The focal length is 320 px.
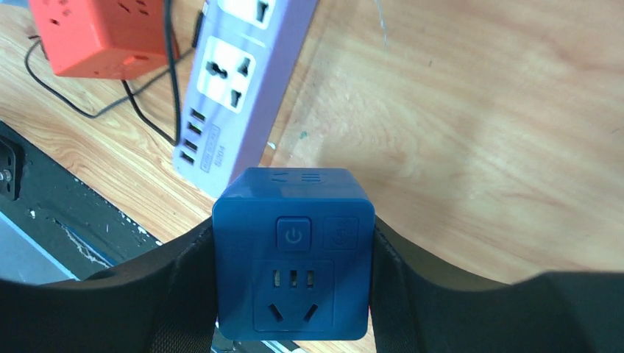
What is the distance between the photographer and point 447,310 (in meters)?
0.057

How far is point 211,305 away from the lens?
11.5 cm

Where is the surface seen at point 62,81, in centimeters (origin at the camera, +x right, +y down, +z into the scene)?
(-23.3, -8.9, 29.7)

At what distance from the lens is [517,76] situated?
0.155m

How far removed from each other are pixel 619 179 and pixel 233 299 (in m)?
0.183

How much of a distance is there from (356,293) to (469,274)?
1.99 inches

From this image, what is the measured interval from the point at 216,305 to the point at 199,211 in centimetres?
15.3

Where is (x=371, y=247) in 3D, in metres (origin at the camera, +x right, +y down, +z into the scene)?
(0.023, 0.027, 0.117)

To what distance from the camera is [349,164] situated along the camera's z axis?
200 mm

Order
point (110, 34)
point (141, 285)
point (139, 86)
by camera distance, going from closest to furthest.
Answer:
point (141, 285)
point (110, 34)
point (139, 86)

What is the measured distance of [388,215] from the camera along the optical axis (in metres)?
0.197

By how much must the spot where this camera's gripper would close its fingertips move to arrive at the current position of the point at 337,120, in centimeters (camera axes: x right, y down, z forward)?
(2.3, -5.3, 4.8)

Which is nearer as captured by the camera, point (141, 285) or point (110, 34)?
point (141, 285)

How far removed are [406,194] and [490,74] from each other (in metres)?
0.077

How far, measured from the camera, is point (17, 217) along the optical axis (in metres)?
0.382

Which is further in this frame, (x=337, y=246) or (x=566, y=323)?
(x=337, y=246)

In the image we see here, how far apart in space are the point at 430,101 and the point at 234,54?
0.112m

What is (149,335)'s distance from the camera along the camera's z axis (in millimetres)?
71

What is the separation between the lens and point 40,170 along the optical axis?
344 mm

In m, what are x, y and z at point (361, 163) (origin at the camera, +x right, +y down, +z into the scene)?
(0.033, -0.007, 0.197)

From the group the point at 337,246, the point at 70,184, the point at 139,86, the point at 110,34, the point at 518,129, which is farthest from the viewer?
the point at 70,184

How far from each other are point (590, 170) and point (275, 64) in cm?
16.9

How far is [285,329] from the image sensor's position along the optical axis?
0.396 feet

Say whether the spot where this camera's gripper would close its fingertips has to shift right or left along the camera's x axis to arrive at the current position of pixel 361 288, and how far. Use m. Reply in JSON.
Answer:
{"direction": "right", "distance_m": 0.025}

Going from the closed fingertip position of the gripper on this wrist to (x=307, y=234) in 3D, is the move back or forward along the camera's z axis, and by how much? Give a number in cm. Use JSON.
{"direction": "back", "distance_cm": 3.7}

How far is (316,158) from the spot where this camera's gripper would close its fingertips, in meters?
0.067

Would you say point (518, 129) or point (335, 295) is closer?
point (335, 295)
